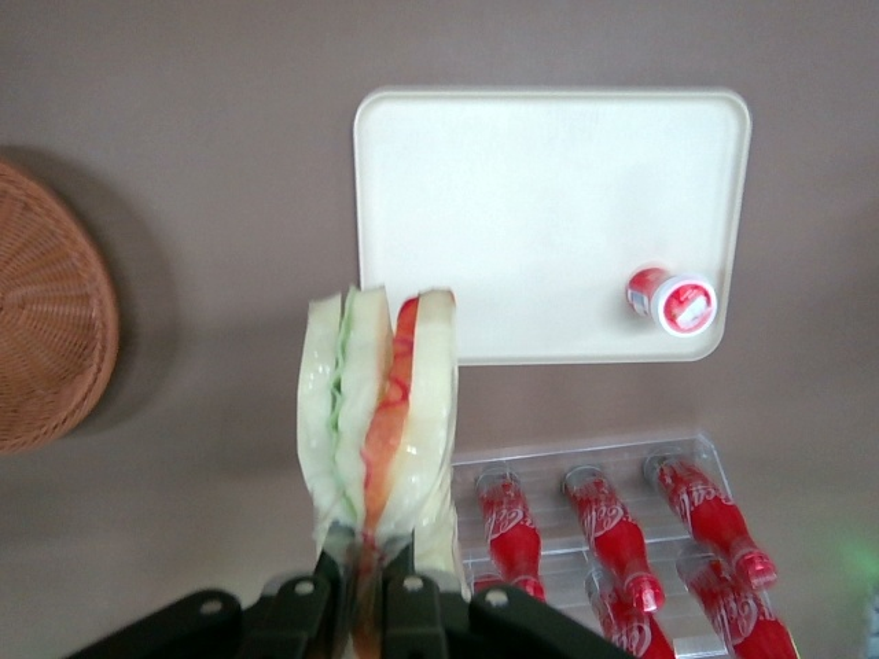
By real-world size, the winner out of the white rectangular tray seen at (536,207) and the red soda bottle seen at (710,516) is the white rectangular tray.
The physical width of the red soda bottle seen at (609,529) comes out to 5cm.
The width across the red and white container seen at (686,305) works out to 5cm.
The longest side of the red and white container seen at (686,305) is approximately 9cm.
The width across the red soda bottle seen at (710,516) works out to 5cm.
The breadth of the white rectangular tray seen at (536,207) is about 27cm.
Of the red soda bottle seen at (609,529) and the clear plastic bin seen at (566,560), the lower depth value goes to the red soda bottle.
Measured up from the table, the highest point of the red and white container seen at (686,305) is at 7cm.
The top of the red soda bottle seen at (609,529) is 17cm above the table.
